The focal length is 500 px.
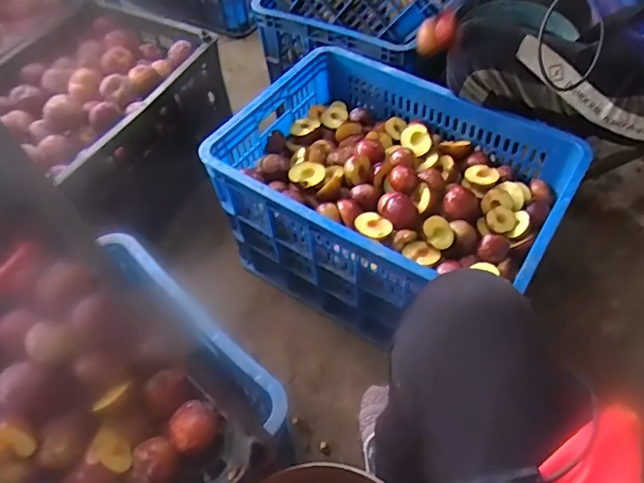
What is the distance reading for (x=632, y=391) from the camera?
34.13 inches

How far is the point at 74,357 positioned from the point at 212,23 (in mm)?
1216

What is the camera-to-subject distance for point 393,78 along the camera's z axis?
3.019ft

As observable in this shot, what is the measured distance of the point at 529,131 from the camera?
810mm

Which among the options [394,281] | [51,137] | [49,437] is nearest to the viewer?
[49,437]

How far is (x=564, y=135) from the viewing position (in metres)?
0.768

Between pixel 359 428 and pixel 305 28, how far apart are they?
0.789m

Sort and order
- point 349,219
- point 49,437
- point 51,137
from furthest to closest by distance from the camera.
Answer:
point 51,137 → point 349,219 → point 49,437

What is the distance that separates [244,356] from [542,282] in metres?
0.656

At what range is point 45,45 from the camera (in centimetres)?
106.6

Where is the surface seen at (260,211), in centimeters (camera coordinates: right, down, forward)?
(-9.9, -4.9, 83.3)

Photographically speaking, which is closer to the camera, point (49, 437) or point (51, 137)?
point (49, 437)

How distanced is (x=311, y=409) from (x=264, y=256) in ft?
0.950

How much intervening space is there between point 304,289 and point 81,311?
1.480 feet

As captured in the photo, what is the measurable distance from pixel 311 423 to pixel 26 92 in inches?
32.23

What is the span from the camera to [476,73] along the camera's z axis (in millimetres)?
773

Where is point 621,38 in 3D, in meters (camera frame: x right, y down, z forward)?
(0.474, -0.322, 0.763)

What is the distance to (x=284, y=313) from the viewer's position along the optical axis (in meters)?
1.004

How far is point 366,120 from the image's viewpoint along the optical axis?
971mm

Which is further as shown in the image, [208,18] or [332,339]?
[208,18]

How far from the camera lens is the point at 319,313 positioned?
0.984 metres

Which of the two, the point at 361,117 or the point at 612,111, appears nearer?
the point at 612,111

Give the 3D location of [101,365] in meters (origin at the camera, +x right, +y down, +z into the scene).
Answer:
(-0.241, 0.137, 0.578)
